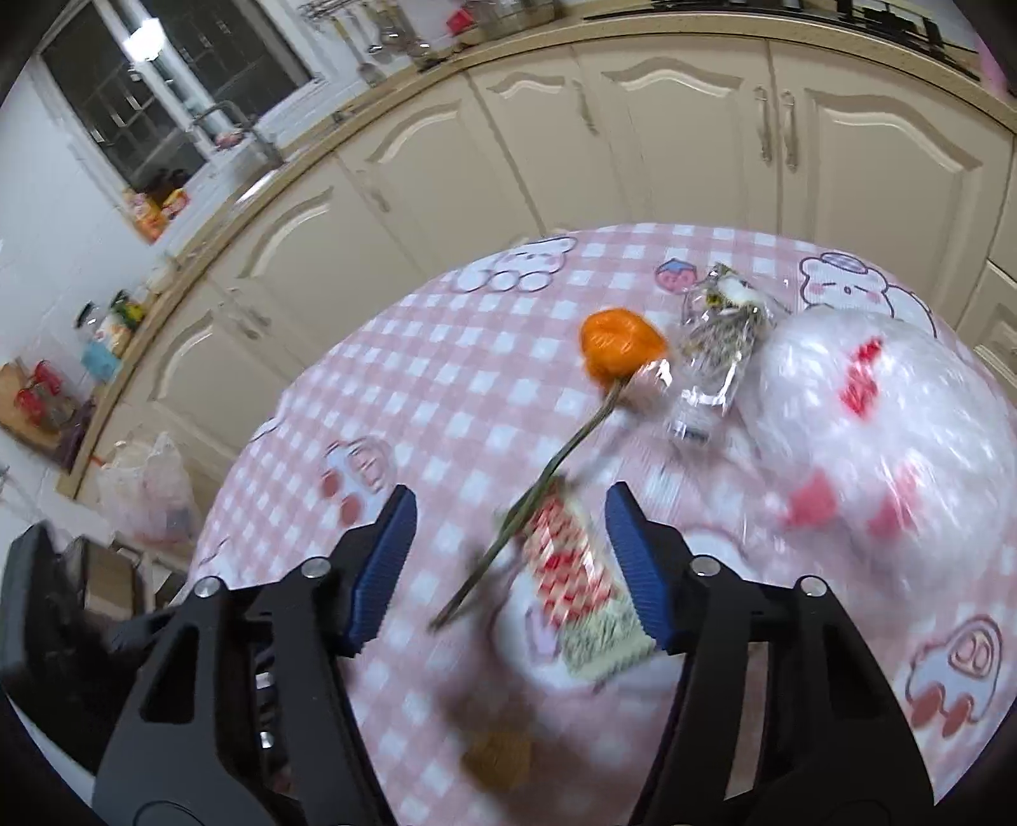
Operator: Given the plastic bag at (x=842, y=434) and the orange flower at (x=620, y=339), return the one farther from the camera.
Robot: The orange flower
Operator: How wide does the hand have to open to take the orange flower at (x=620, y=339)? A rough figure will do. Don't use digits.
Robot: Twenty-seven millimetres
